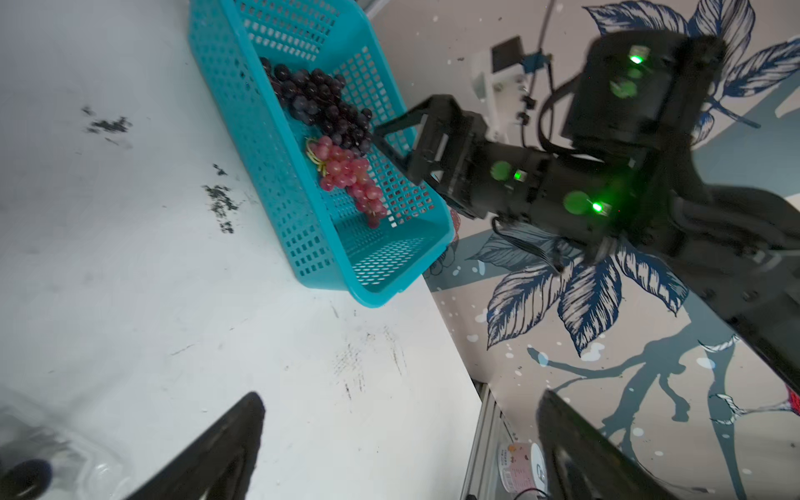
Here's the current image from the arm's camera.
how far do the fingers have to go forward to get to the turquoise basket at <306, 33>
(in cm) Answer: approx. 40.3cm
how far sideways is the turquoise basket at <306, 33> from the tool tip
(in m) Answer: 0.125m to the left
